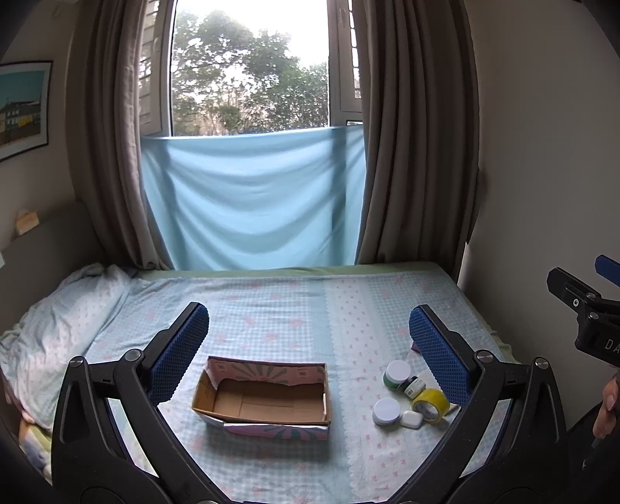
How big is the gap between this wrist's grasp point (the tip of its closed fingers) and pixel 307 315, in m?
0.749

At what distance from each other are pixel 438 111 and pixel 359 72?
39.2 cm

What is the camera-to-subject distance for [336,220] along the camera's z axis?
4.188ft

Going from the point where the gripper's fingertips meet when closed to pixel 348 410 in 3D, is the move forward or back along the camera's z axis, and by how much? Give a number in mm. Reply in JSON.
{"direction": "forward", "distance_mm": 369}

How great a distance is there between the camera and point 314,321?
0.811 meters

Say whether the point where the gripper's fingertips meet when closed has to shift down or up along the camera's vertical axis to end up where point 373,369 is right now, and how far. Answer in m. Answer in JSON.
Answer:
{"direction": "down", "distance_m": 0.355}

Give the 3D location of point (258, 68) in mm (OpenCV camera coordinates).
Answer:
(-261, -853, 973)

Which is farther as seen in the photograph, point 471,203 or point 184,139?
point 184,139

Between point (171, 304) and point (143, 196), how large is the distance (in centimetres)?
57.0

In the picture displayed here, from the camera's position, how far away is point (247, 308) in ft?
2.847

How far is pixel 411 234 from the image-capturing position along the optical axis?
111.1cm

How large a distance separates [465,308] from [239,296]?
36.19 inches

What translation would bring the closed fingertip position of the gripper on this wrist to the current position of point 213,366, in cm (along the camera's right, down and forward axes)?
(-26.7, 32.0, 42.1)

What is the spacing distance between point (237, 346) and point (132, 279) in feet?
2.437

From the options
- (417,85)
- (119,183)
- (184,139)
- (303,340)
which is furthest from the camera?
(184,139)

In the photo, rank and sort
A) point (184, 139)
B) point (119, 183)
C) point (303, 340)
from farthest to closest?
point (184, 139)
point (119, 183)
point (303, 340)

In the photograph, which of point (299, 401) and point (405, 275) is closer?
point (299, 401)

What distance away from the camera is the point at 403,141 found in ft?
2.916

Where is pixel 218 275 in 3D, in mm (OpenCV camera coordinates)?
(-427, 175, 1050)

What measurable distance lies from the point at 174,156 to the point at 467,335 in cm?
154.8

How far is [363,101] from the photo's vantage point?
2.994 feet

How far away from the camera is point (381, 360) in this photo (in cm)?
63.7

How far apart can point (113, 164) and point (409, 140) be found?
1382 millimetres

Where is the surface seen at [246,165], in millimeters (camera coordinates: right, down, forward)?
(-318, -360, 1132)

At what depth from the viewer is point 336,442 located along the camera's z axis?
413mm

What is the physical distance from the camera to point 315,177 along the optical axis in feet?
3.859

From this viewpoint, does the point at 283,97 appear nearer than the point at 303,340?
No
